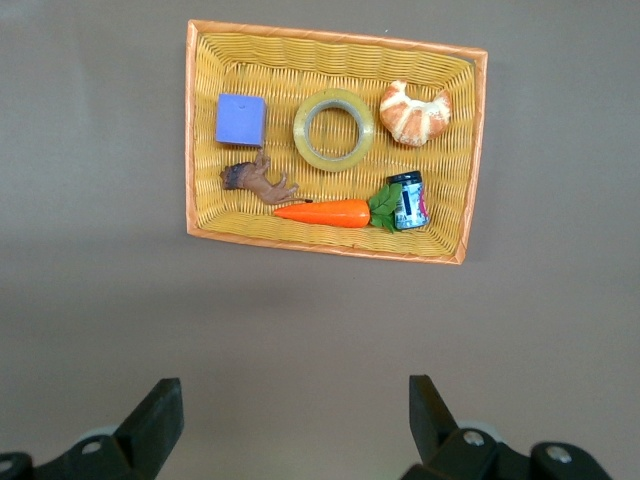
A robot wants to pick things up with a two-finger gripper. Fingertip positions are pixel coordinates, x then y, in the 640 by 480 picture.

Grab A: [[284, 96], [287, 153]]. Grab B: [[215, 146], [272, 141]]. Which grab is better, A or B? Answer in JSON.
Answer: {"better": "B", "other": "misses"}

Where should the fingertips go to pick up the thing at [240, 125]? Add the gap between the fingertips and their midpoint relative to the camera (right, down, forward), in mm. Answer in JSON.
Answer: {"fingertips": [[240, 153], [249, 91]], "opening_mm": 85, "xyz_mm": [-108, -167, 544]}

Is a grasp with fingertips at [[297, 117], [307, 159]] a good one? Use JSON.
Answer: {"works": false, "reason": "too_narrow"}

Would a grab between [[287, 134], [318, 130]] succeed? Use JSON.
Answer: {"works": true}

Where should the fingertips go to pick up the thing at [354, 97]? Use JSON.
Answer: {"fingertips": [[349, 133], [379, 134]]}

